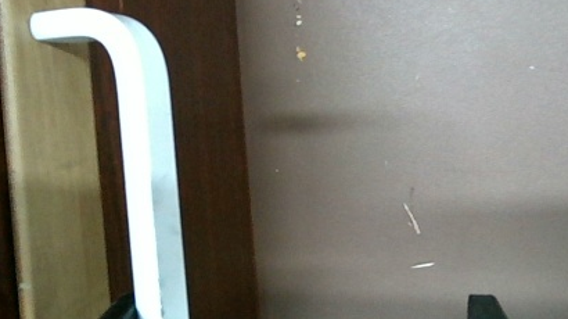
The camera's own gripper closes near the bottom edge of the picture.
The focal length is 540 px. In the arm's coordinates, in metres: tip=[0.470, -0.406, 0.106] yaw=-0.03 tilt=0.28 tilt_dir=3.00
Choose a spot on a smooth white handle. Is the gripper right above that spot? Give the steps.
Smooth white handle: at (133, 49)
Spot straight below the gripper: (387, 211)
Error right in the image ≈ -0.031 m
Error up in the image ≈ 0.079 m
Image right, in the arm's axes = (cos(yaw), sin(yaw)) = (cos(-0.03), sin(-0.03)) = (1.000, -0.030)
Image up, in the arm's axes = (-sin(yaw), cos(yaw)) = (0.030, 1.000)
Move = error right × image right + error up × image up = -0.031 × (1.000, -0.030) + 0.079 × (0.030, 1.000) = (-0.029, 0.080) m
Goal = tip + move = (0.470, -0.406) + (-0.029, 0.080) = (0.441, -0.326) m
Length of the move = √((-0.029)² + 0.080²) = 0.085 m
Lined up (within 0.02 m)? 0.085 ≥ 0.02, so no
